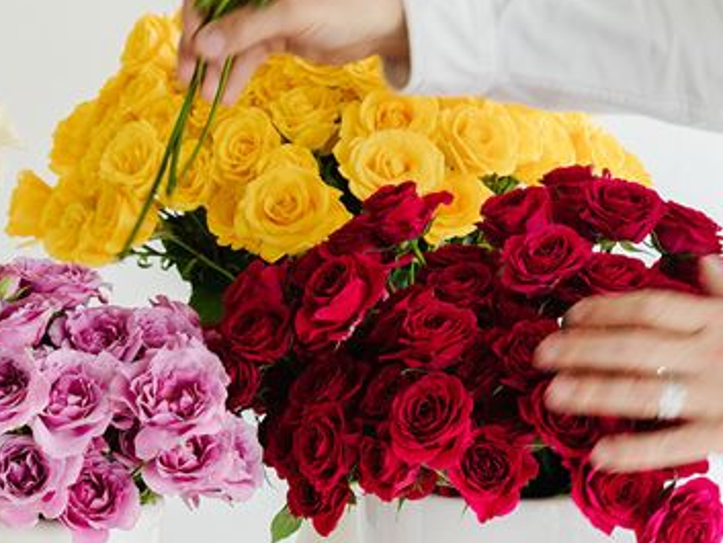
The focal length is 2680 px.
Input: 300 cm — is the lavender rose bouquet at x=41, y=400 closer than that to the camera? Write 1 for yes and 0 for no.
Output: 1
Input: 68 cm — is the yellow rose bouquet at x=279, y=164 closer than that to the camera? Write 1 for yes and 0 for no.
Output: 0
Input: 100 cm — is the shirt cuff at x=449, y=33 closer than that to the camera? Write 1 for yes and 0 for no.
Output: 0
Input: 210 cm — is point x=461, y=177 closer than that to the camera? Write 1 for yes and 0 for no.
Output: 1
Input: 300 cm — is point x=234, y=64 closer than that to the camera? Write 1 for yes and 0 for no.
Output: 1
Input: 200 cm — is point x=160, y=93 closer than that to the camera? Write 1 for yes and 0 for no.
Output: 1
